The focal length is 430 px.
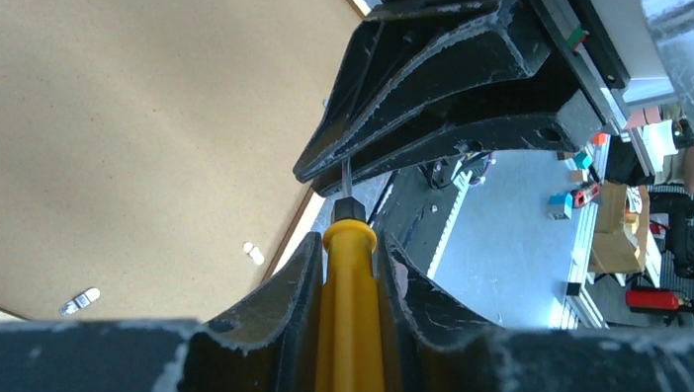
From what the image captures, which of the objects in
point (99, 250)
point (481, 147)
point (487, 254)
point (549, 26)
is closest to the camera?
point (549, 26)

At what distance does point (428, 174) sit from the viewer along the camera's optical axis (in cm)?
55.7

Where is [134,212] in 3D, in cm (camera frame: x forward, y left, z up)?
(30.9, 15.2, -1.2)

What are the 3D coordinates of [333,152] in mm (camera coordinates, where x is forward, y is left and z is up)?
(183, 6, 19)

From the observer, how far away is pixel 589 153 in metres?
0.991

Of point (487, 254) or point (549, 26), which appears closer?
point (549, 26)

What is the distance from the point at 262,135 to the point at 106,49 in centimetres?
13.7

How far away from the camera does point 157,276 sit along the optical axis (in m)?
0.317

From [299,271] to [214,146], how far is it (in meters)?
0.276

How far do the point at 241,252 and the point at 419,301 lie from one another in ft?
0.984

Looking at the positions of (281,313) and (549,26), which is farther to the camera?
(549,26)

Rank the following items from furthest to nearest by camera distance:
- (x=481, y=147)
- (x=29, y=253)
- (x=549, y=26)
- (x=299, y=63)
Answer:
(x=299, y=63) → (x=29, y=253) → (x=481, y=147) → (x=549, y=26)

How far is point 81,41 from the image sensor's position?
294mm

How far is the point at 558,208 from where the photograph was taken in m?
0.809

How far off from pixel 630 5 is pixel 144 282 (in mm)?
319

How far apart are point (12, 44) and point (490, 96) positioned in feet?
0.957

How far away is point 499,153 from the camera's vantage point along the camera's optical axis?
0.700m

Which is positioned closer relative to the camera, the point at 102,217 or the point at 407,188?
the point at 102,217

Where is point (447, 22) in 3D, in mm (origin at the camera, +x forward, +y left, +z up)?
(140, -34, 58)

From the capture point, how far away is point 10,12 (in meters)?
0.269

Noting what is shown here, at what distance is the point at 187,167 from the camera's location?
338 millimetres

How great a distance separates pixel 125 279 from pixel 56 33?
17.3cm

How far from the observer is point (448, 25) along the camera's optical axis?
14.0 cm
